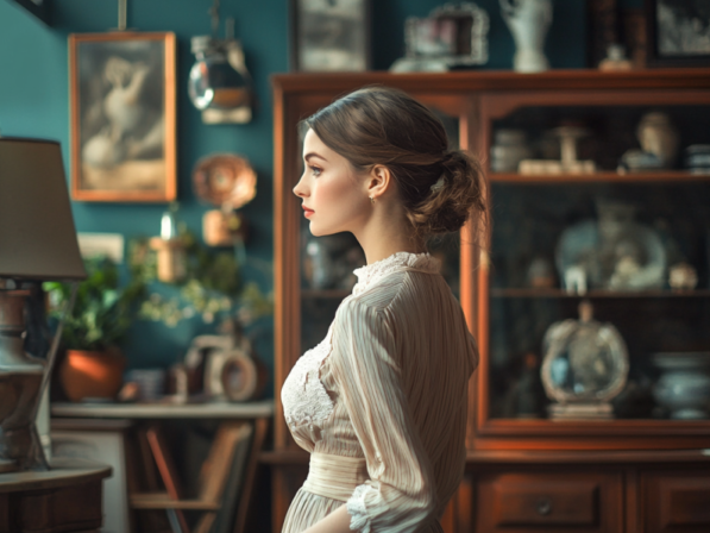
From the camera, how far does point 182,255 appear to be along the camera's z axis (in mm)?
3313

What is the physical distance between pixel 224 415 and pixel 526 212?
1.37m

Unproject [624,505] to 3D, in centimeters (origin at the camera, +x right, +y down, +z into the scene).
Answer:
(94, 83, 282)

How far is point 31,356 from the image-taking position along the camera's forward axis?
2.02 metres

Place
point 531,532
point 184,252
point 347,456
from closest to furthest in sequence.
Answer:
1. point 347,456
2. point 531,532
3. point 184,252

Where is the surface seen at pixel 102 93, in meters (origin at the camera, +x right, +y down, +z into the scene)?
(-1.09, -0.75, 3.47)

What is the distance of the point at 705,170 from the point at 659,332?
0.62 m

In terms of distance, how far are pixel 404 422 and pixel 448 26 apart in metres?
2.49

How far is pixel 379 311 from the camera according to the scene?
3.70 ft

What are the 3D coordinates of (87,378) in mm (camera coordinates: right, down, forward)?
(-1039, 436, 3127)

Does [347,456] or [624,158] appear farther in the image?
[624,158]

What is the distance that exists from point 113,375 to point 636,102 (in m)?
2.22

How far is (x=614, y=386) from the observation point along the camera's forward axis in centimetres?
300

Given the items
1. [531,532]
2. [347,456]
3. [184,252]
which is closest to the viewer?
[347,456]

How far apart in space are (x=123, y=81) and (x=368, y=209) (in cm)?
249

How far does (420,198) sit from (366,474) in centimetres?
45

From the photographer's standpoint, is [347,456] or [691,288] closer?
[347,456]

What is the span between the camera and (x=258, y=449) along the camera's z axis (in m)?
3.04

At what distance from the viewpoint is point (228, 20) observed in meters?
3.45

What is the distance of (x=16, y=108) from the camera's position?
3.53 m

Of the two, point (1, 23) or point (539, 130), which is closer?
point (539, 130)

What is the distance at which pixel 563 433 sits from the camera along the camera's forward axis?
9.46 feet

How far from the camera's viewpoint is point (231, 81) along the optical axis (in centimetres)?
312
